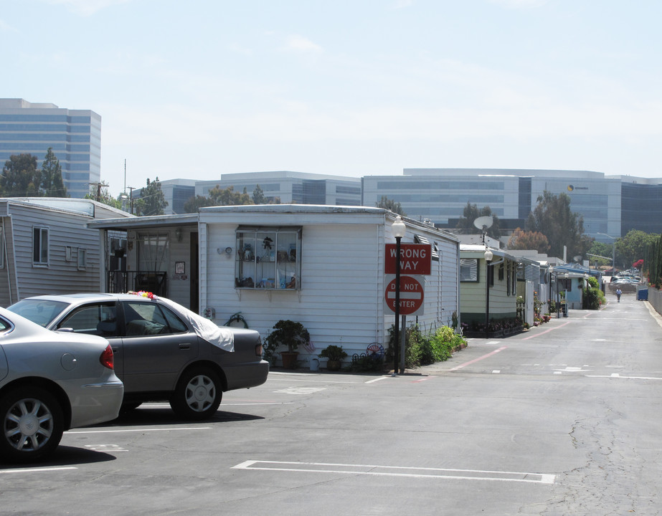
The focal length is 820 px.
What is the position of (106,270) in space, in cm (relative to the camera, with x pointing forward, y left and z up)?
(2244, 613, -34)

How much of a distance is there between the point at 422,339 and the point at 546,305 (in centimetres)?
3410

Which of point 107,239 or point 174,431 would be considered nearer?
point 174,431

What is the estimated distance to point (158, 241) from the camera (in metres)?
23.6

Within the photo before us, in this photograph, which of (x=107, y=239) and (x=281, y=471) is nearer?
(x=281, y=471)

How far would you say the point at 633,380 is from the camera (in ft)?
56.0

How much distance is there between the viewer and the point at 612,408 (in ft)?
40.7

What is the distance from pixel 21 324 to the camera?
761cm

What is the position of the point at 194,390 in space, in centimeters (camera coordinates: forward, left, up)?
(1047, 174, -169)

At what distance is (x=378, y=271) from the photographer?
18812mm

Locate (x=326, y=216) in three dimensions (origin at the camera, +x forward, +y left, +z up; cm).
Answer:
(1898, 10, 97)

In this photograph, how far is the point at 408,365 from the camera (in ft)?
63.7

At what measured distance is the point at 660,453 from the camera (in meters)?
8.73

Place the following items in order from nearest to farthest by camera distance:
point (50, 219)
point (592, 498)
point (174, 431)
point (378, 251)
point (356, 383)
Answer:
point (592, 498)
point (174, 431)
point (356, 383)
point (378, 251)
point (50, 219)

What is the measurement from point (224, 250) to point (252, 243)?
2.55 feet

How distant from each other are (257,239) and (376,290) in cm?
306

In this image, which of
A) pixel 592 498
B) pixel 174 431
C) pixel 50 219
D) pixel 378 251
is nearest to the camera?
pixel 592 498

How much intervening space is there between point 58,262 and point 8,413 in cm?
1631

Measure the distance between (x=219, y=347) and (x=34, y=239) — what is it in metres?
13.0

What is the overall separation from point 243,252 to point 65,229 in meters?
6.67

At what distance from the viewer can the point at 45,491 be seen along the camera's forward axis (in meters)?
6.59

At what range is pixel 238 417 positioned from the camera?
11.0 metres

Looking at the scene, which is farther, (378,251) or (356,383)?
(378,251)
